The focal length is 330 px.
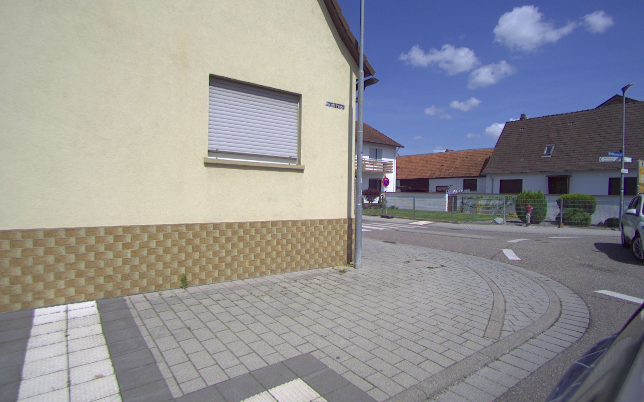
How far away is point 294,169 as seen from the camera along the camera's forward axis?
6095 millimetres

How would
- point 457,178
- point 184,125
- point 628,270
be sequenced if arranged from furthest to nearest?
point 457,178
point 628,270
point 184,125

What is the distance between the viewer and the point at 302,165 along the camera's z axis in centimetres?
612

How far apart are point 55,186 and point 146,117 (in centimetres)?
138

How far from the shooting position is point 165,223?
4797 millimetres

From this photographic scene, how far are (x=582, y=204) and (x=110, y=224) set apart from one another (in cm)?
2129

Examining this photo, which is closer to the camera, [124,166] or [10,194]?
[10,194]

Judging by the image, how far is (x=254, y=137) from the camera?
570 centimetres

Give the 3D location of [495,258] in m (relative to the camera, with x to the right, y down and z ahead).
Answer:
(4.39, 1.45, 8.20)

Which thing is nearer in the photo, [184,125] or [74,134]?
[74,134]

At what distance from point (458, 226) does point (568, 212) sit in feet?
20.1

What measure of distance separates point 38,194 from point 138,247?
1278 mm

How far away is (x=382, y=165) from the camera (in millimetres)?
32498

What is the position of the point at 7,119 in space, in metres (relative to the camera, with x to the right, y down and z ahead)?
(-3.58, -0.86, 3.85)

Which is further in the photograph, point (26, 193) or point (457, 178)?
point (457, 178)

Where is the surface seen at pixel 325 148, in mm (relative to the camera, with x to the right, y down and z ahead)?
(148, -916, 6477)

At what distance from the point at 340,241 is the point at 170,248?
316 centimetres

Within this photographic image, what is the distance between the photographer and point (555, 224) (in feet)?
53.2

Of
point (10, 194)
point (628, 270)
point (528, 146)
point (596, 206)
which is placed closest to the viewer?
point (10, 194)

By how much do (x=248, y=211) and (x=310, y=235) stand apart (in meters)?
1.30

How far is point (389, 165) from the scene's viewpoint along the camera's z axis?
103 ft

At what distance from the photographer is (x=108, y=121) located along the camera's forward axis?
442 cm

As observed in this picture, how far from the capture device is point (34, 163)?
4.00 metres
